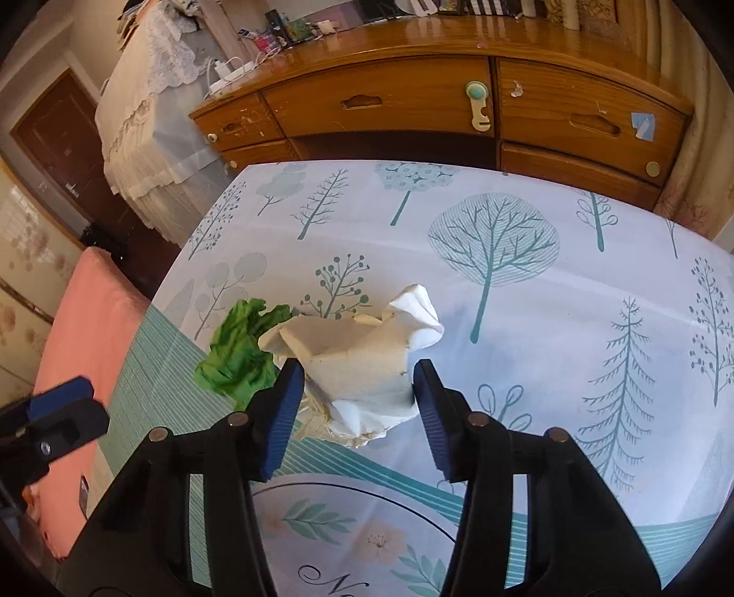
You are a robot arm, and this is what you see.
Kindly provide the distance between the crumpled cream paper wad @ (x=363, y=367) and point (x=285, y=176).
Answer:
From the crumpled cream paper wad @ (x=363, y=367) to point (x=285, y=176) it is 31 centimetres.
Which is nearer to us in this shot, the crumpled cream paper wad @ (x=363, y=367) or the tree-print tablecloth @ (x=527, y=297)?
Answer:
Of the crumpled cream paper wad @ (x=363, y=367) and the tree-print tablecloth @ (x=527, y=297), the shallower in depth is the crumpled cream paper wad.
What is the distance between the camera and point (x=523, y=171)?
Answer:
From the lens, point (x=523, y=171) is about 43 centimetres away.
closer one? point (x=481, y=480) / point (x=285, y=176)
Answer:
Checking point (x=481, y=480) against point (x=285, y=176), the one with less depth is point (x=481, y=480).
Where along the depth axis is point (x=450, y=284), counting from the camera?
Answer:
The distance from the camera to point (x=450, y=284) comes out to 20 centimetres.
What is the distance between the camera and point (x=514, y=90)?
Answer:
The photo places point (x=514, y=90) at a depth of 31 centimetres.
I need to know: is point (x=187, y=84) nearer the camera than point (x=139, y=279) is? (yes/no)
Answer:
Yes
